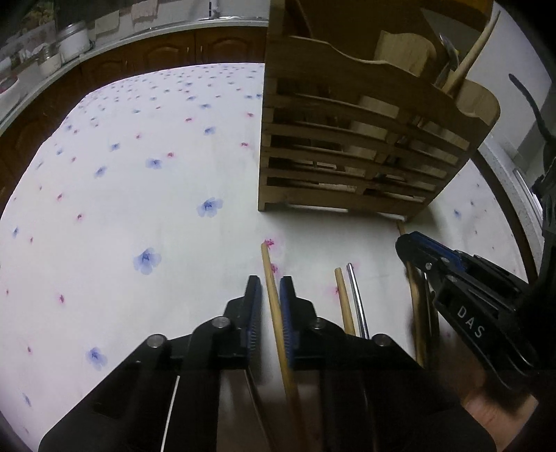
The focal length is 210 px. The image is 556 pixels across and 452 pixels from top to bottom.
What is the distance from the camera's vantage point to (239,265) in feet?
0.43

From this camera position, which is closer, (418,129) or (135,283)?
(418,129)

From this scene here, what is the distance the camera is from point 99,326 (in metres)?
0.10

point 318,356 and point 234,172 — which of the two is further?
point 234,172

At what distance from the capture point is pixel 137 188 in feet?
0.50

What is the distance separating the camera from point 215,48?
2.485ft

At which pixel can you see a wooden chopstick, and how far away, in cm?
[269, 275], 12.9 cm

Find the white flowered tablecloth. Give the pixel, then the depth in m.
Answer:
(139,174), 0.161 m

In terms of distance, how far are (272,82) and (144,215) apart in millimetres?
126

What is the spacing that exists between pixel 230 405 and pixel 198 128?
0.24 m

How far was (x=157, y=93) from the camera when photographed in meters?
0.24

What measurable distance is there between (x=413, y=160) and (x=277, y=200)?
3.74 inches

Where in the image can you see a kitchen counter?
[104, 45]

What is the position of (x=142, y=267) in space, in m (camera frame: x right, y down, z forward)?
(-0.081, 0.026, 0.122)

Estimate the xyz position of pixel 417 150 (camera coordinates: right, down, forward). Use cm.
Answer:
(8.9, -4.7, 9.9)

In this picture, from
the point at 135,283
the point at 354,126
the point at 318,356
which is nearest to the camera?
the point at 318,356

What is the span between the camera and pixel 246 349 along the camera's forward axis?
7.0cm

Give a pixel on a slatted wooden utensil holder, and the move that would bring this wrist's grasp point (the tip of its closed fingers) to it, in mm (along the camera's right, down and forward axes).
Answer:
(365, 139), offset (52, -82, -33)

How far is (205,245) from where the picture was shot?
0.442 feet

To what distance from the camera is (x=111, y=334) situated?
9.6cm

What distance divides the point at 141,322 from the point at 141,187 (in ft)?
0.35
